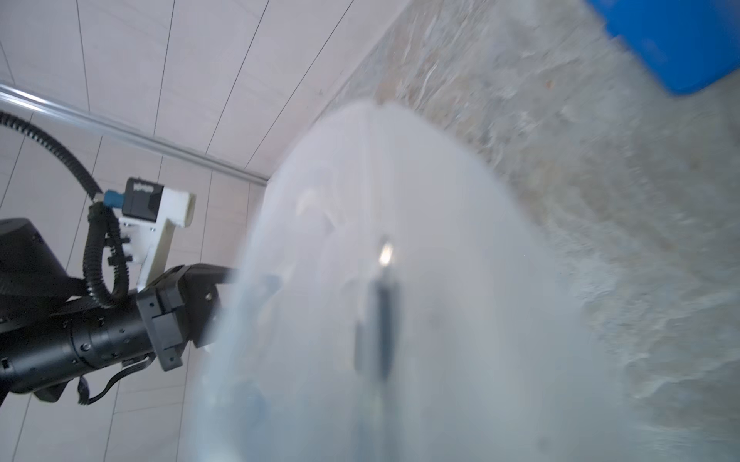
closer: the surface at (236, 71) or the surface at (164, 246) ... surface at (164, 246)
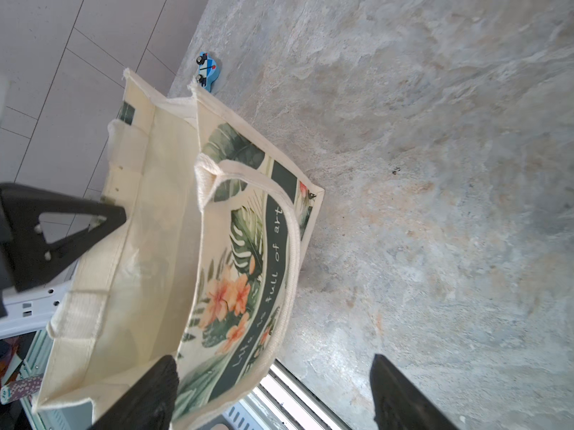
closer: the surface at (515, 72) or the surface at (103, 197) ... surface at (103, 197)
